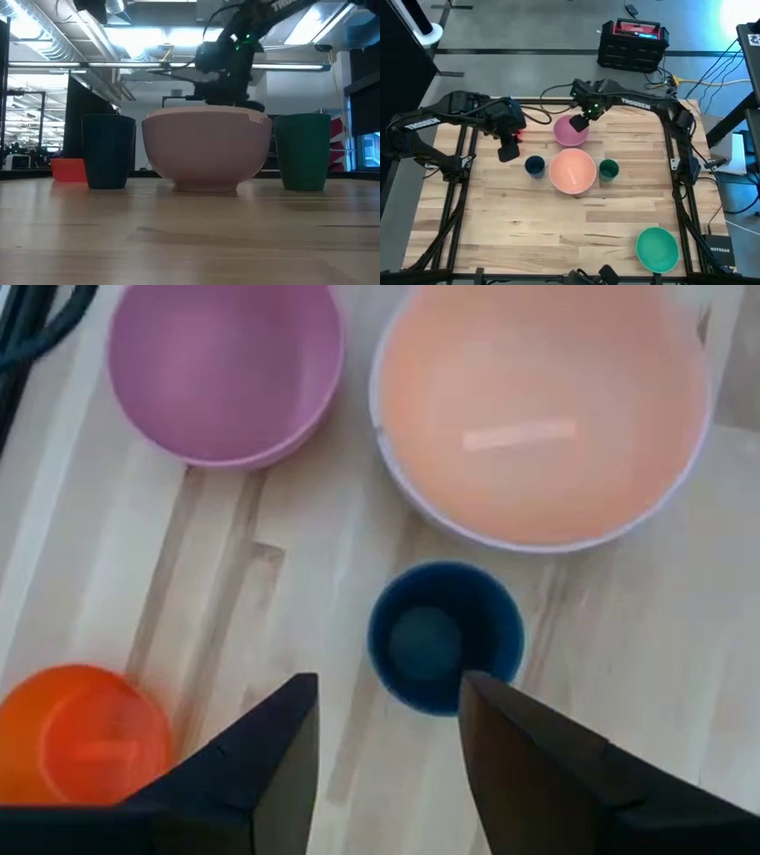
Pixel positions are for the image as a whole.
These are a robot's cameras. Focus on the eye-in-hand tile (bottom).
Operator: Is the orange bowl located at x=75, y=738 left or right of the robot hand?
Robot: The orange bowl located at x=75, y=738? left.
Operator: Is the blue cup located at x=444, y=637 left or right of the robot hand?
Robot: The blue cup located at x=444, y=637? right.
Operator: How far must I push the gripper forward so the fingertips line up with the orange bowl located at x=75, y=738 in cm?
Robot: Roughly 24.5 cm.
Operator: How far should the fingers shift up or down, in the wrist frame, to be in line with the orange bowl located at x=75, y=738 in cm?
Robot: Approximately 17.0 cm down.
